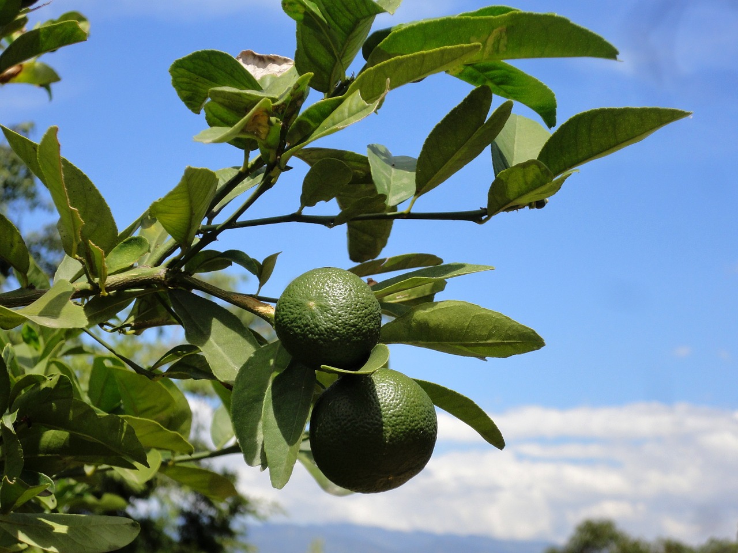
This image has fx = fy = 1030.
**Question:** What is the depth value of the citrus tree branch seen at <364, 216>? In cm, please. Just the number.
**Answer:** 53.1

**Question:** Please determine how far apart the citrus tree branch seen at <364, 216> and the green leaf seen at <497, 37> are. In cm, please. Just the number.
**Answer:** 11.5

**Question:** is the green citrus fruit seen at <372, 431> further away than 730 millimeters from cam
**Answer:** No

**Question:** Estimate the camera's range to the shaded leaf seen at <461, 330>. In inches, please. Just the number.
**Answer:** 18.4

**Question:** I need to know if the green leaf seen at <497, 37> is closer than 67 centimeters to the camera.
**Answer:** Yes

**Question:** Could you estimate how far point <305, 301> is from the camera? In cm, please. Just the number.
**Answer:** 46.4

